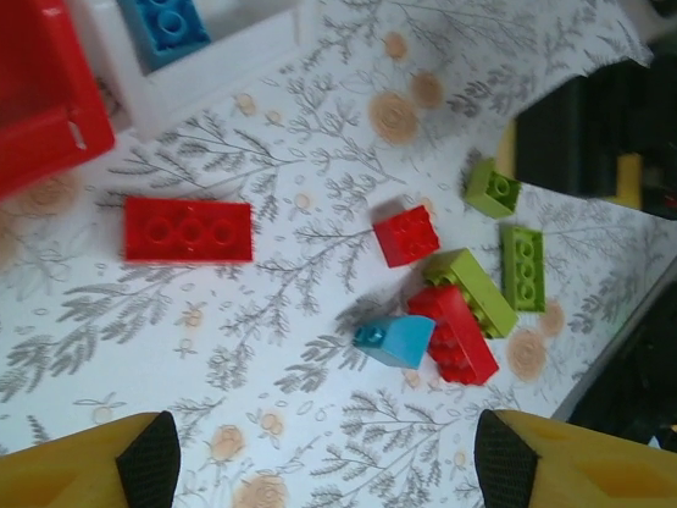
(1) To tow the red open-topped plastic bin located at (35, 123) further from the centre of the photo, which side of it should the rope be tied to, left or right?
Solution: Left.
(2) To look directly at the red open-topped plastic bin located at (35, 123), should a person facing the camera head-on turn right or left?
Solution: Right.
